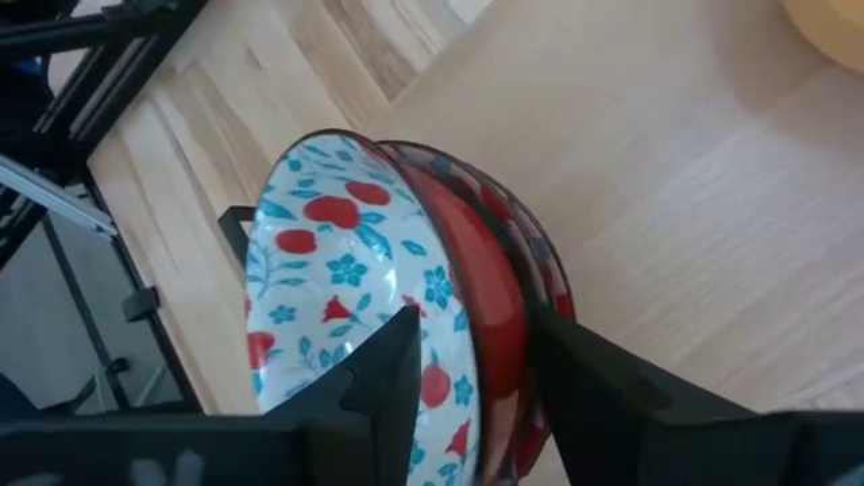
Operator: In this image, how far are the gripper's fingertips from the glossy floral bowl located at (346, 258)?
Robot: From the fingertips, the distance to the glossy floral bowl located at (346, 258) comes to 63 mm.
